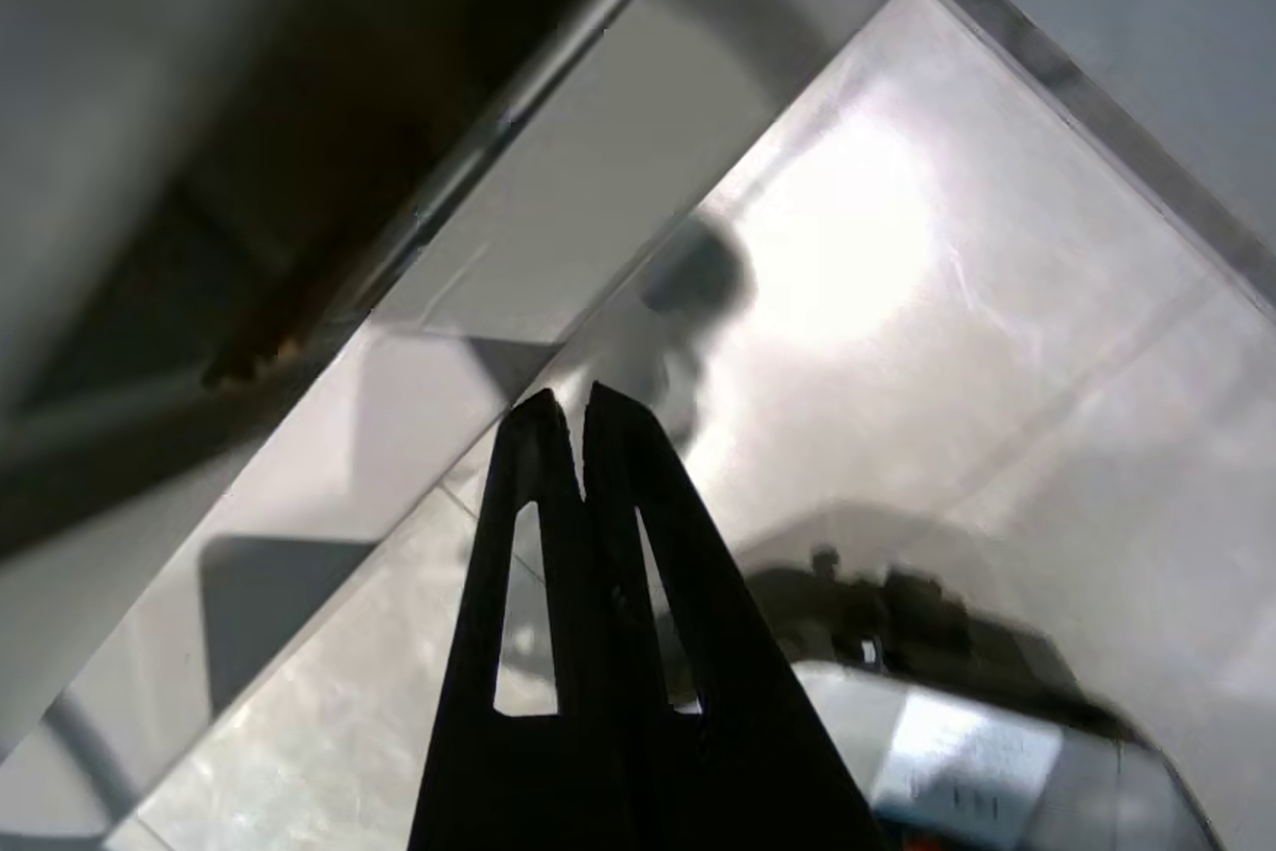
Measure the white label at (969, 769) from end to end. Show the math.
True span ≈ 10.6 cm
Opposite edges: (889, 745), (1040, 792)
Span in pixels = √((1040 - 889)² + (792 - 745)²) = 158 px
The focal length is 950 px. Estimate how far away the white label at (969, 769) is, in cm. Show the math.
Depth = focal length · true span / span in pixels = 950 · 10.6 / 158 = 63.7 cm
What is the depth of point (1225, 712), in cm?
85.0
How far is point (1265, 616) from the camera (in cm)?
81.6
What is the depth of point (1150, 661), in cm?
85.1
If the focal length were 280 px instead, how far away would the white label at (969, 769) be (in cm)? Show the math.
Depth = focal length · true span / span in pixels = 280 · 10.6 / 158 = 18.8 cm
